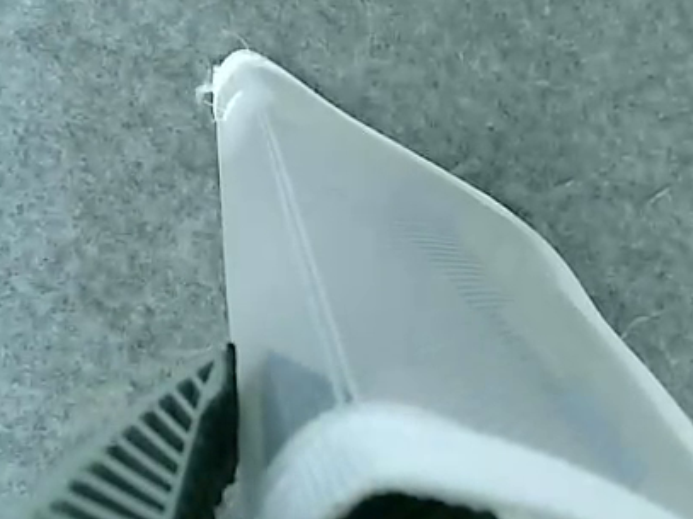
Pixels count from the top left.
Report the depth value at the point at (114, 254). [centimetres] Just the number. 26.1
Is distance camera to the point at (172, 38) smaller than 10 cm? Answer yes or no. No
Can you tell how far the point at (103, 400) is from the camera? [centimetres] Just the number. 26.3
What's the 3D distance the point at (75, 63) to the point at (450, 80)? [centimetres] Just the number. 13.2
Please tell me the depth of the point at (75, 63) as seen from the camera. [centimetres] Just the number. 25.7
